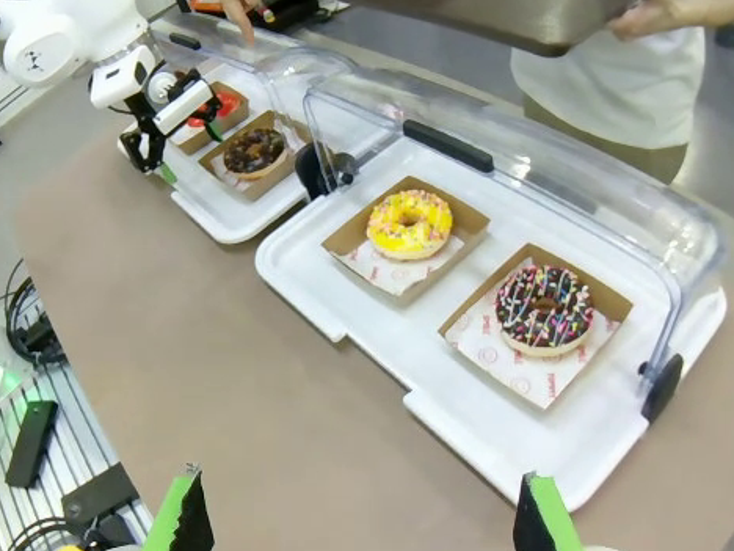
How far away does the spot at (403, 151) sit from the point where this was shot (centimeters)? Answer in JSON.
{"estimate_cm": 73.1}

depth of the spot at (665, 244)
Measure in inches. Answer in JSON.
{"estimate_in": 14.2}

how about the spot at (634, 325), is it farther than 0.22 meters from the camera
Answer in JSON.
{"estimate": true}

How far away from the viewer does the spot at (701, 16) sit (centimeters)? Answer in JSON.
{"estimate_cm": 51.9}

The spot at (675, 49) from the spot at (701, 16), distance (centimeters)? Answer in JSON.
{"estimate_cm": 10.1}

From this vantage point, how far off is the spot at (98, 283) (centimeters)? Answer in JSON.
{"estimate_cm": 74.2}

